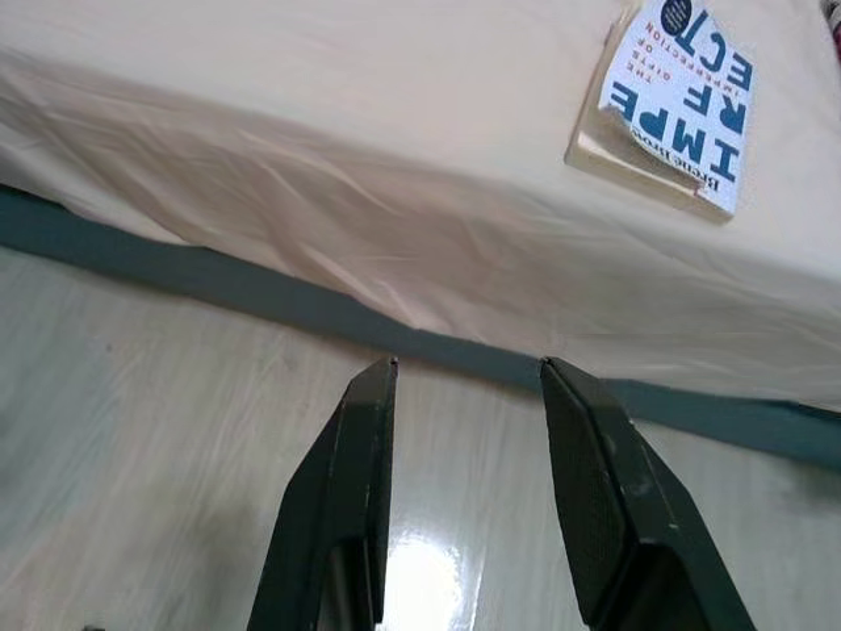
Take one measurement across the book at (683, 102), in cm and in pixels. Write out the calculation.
Physical span ≈ 14.8 cm
Edge pixels: (595, 68), (748, 127)
Apparent span = sqrt((748 - 595)^2 + (127 - 68)^2) = 164 px
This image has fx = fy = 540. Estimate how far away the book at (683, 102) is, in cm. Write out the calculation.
Distance from the camera = focal length * physical span / apparent span = 540 * 14.8 / 164 = 48.7 cm
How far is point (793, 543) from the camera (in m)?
0.776
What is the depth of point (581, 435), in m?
0.085
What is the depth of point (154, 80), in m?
0.456
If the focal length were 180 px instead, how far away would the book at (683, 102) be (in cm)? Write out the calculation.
Distance from the camera = focal length * physical span / apparent span = 180 * 14.8 / 164 = 16.2 cm
